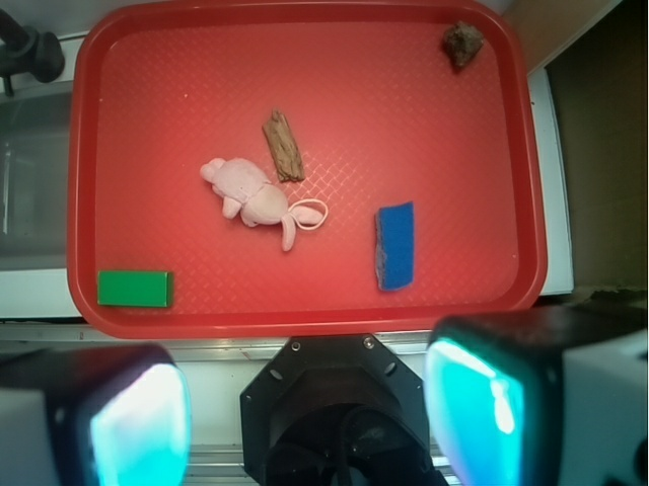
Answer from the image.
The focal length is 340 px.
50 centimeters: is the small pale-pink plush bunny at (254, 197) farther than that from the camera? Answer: no
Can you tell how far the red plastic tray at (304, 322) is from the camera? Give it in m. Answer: ~0.268 meters
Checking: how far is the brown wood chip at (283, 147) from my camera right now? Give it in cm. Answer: ~28.2 centimeters
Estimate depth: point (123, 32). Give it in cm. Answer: ~29.4 centimeters
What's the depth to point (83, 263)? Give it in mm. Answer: ~273 millimeters
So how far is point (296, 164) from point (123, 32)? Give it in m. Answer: ~0.211 meters
